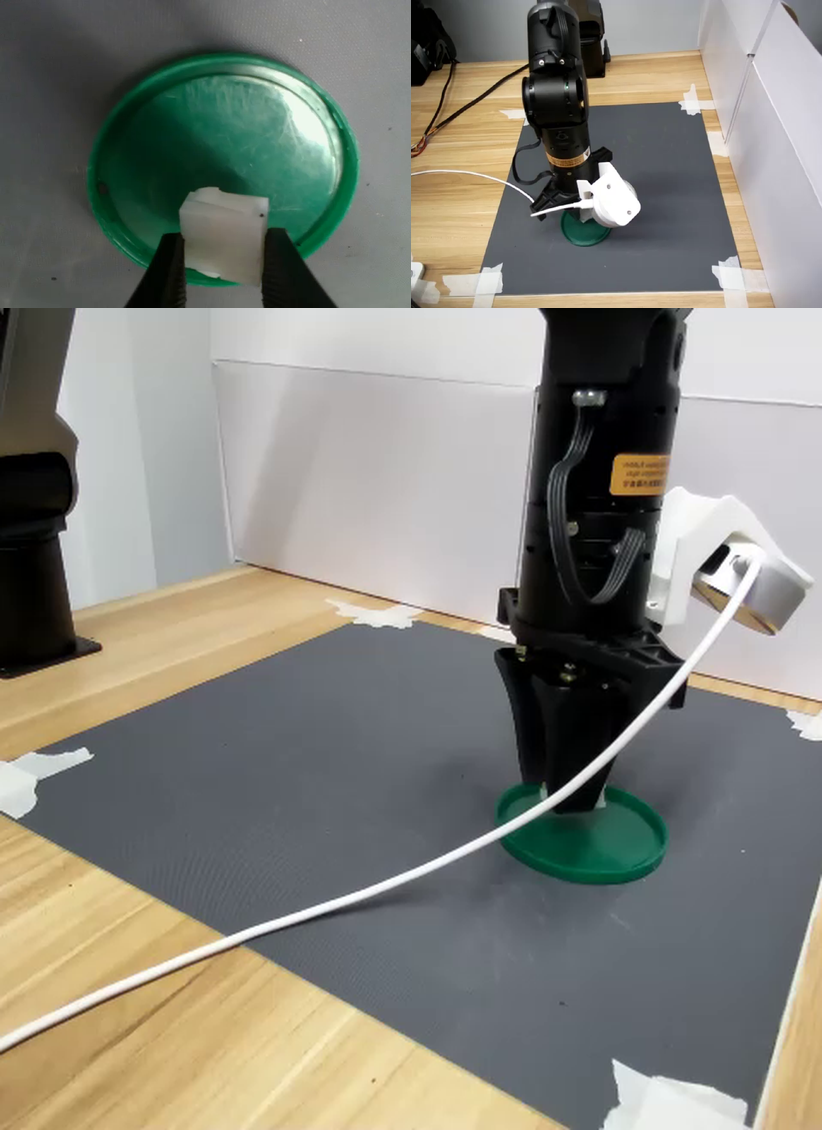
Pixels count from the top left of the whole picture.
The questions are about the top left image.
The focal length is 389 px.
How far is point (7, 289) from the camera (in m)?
0.153
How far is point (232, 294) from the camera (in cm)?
16.3
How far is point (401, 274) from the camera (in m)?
0.164
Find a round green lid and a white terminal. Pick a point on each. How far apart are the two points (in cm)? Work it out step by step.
Round green lid: pixel (221, 154), depth ≈ 12.6 cm
White terminal: pixel (224, 243), depth ≈ 11.7 cm
Gap across the image ≈ 2.6 cm
Depth gap = 12.6 - 11.7 = 0.9 cm
Distance = √(gap across the image² + depth gap²) = √(2.6² + 0.9²) = 2.8 cm
